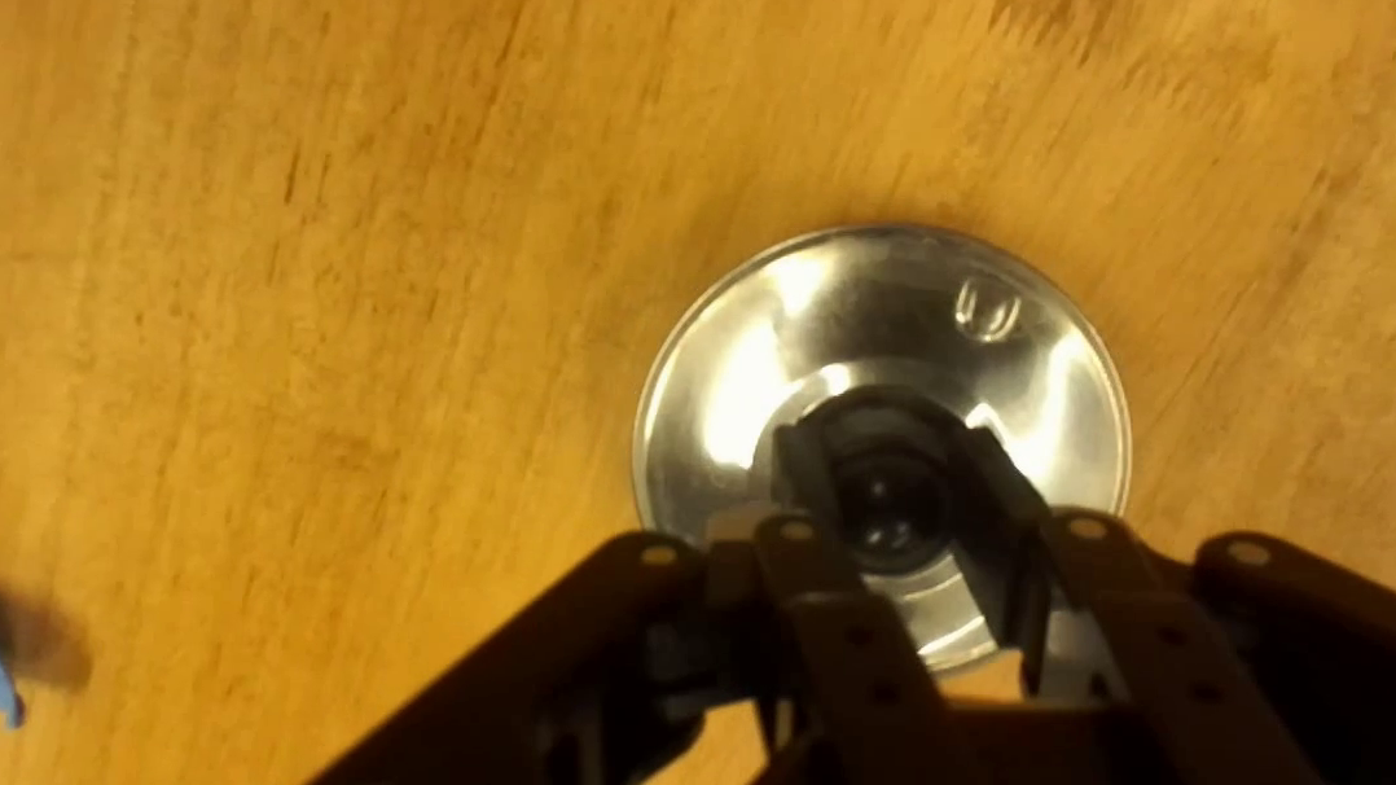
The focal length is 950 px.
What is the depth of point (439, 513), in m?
0.214
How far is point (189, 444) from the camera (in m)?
0.212
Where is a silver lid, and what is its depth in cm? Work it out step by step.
Location: (870, 303)
Endpoints: (643, 395), (1110, 359)
Apparent size = √((1110 − 643)² + (395 − 359)²) = 468 px
Real size ≈ 9.2 cm
Depth = focal length × real size ÷ apparent size = 950 × 9.2 ÷ 468 = 18.7 cm
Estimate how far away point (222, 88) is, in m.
0.190
